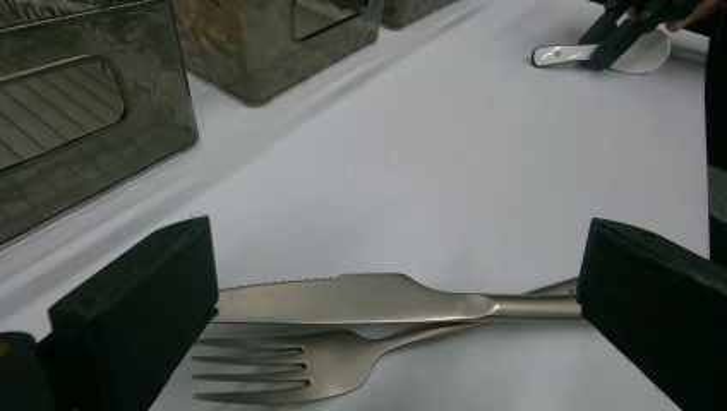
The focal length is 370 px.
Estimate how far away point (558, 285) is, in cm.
17.5
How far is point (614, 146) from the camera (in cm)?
26.4
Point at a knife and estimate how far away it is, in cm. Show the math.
Pixel: (374, 297)
Edge pixels: (395, 272), (397, 322)
Apparent size = √((397 − 395)² + (322 − 272)²) = 50 px
True size ≈ 2.0 cm
Depth = focal length × true size / apparent size = 370 × 2.0 / 50 = 14.8 cm
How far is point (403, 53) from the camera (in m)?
0.311
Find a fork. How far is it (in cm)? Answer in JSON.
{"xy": [335, 355], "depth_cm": 13.9}
